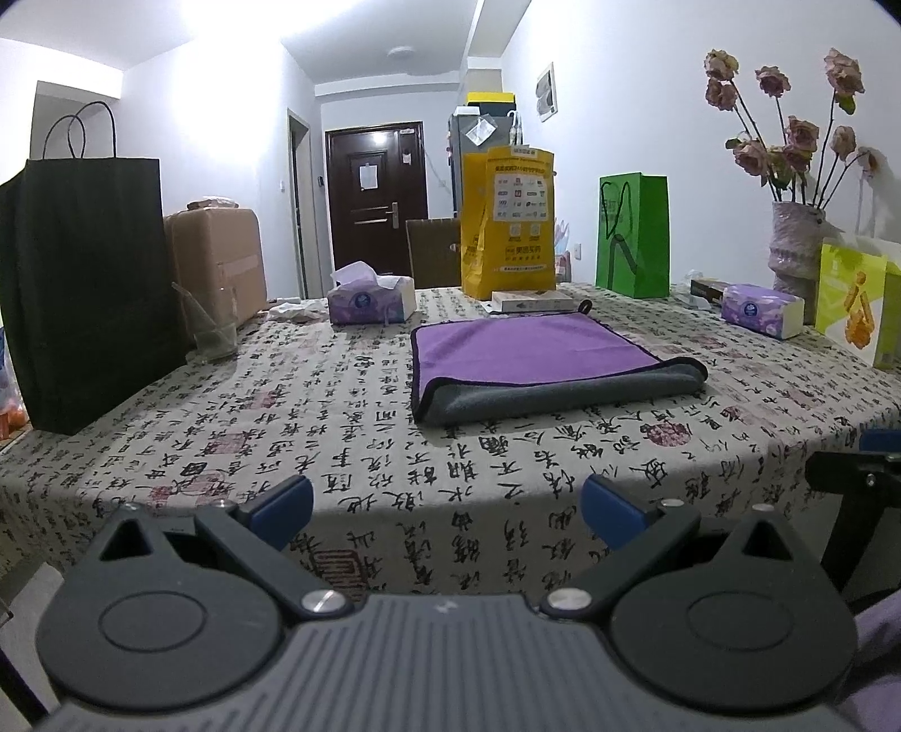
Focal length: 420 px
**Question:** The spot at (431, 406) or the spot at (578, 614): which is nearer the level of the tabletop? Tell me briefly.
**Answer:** It's the spot at (431, 406).

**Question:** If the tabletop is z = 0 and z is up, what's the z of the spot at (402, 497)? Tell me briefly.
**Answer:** Its height is 0.0 centimeters.

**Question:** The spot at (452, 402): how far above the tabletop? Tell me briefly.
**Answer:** It's 1.7 centimeters up.

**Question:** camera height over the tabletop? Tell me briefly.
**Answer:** It's 17.2 centimeters up.

